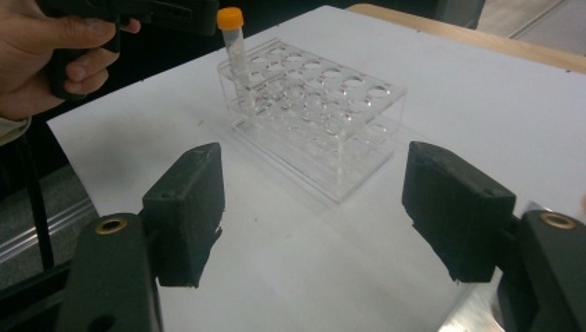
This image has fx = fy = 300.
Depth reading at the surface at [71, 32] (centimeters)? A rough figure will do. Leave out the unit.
19
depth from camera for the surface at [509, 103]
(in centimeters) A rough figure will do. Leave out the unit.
33
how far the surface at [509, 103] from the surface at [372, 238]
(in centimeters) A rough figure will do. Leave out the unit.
24
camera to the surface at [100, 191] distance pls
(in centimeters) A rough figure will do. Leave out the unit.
28
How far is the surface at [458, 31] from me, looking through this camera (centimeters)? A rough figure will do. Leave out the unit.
51
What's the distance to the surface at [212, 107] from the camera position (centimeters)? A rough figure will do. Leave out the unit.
37
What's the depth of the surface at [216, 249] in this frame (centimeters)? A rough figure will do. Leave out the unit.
23
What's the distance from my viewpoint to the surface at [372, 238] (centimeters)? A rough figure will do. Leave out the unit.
23
